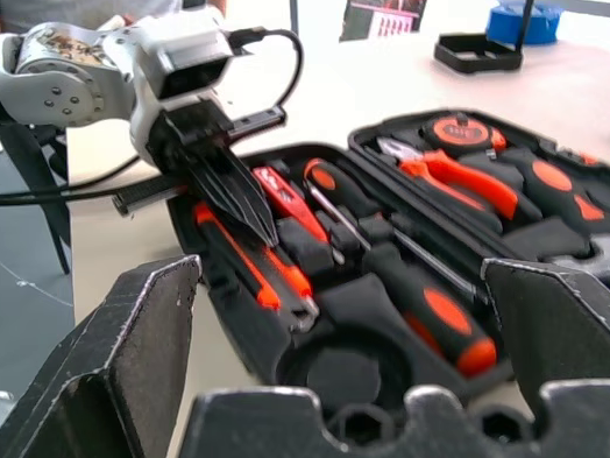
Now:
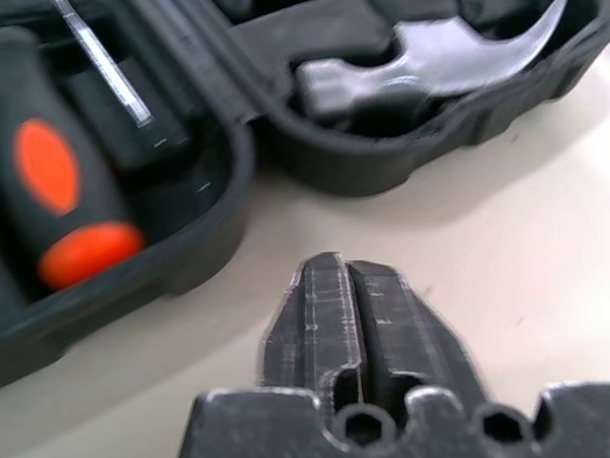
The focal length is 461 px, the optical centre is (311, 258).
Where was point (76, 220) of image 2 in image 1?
[476, 338]
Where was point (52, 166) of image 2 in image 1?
[451, 311]
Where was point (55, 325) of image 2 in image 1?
[493, 387]
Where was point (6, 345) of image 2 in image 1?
[475, 395]
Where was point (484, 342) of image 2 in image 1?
out of view
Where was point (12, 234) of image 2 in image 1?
[434, 346]
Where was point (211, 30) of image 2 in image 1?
[490, 242]
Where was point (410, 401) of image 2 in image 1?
on the gripper
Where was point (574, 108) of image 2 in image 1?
out of view
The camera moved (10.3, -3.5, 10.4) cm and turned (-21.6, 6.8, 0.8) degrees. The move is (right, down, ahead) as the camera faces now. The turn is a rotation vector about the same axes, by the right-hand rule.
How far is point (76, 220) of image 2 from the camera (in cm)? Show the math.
In image 1: (476, 338)
Lens distortion: small
Without the rotation = (476, 338) rotated by (21.6, -6.8, -0.8) degrees = (417, 160)
Shift in x = 417 − 76 = 341 px
Pixels from centre = 417 − 311 = 106 px
Depth = (focal length × move right − pixels from centre × move ahead) ÷ shift = (461 × 10.3 − 106 × 10.4) ÷ 341 = (4748.3 − 1102.4) ÷ 341 = 3645.9 ÷ 341 = 10.7 cm
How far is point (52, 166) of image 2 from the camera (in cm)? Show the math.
In image 1: (451, 311)
Lens distortion: small
Without the rotation = (451, 311) rotated by (21.6, -6.8, -0.8) degrees = (395, 133)
Shift in x = 395 − 52 = 343 px
Pixels from centre = 395 − 311 = 84 px
Depth = (focal length × move right − pixels from centre × move ahead) ÷ shift = (461 × 10.3 − 84 × 10.4) ÷ 343 = (4748.3 − 873.6) ÷ 343 = 3874.7 ÷ 343 = 11.3 cm
